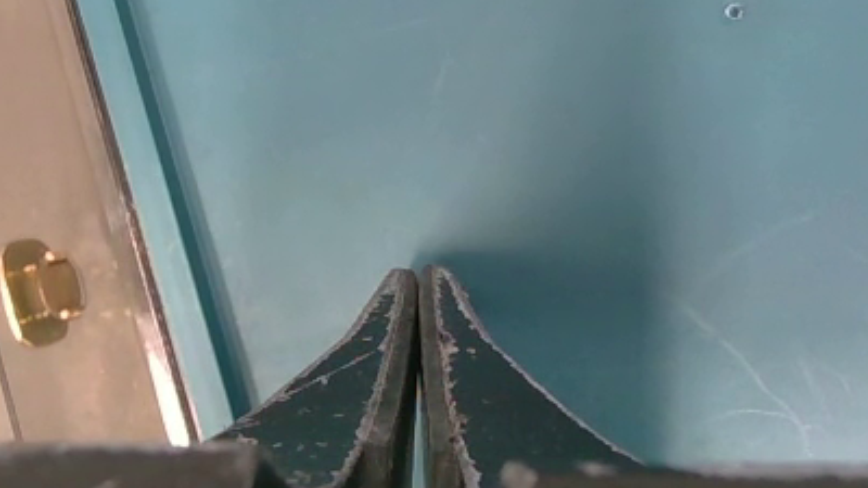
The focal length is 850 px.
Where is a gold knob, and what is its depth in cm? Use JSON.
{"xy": [40, 289], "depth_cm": 33.9}
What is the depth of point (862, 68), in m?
0.124
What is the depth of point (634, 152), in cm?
13.4
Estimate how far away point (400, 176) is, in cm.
14.6
